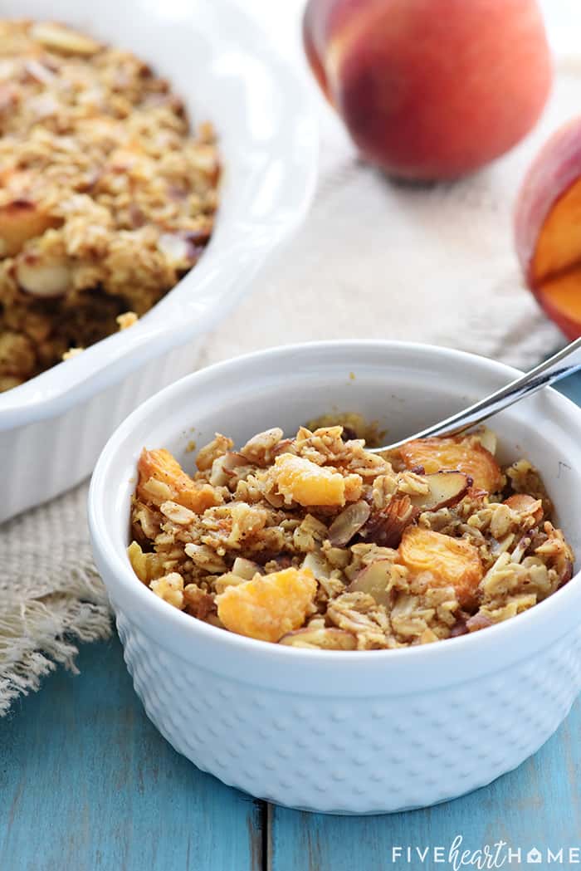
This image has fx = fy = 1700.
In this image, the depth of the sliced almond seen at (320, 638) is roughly 14.1 inches.
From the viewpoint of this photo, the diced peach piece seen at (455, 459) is 16.3 inches away.
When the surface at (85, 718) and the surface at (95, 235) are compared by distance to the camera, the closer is the surface at (85, 718).
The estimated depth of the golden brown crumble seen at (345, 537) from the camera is 15.3 inches.
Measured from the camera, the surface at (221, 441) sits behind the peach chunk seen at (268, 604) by 2.3 inches.
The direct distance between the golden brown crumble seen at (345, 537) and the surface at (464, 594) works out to 1.2 inches.
